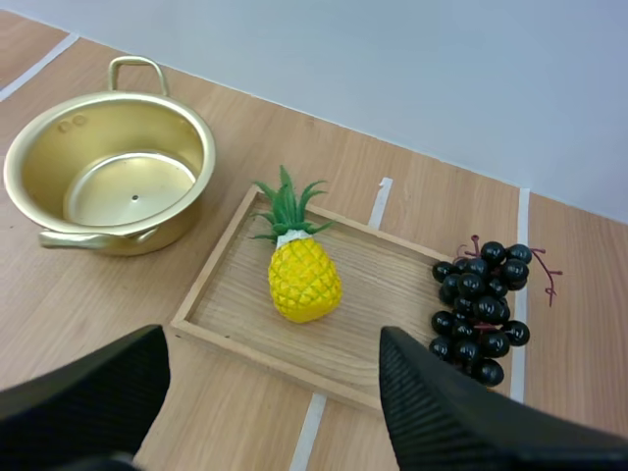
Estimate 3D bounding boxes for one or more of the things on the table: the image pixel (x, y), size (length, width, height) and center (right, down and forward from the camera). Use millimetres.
gold metal pot: [113, 171], [162, 161, 92], [-172, -56, 346] mm

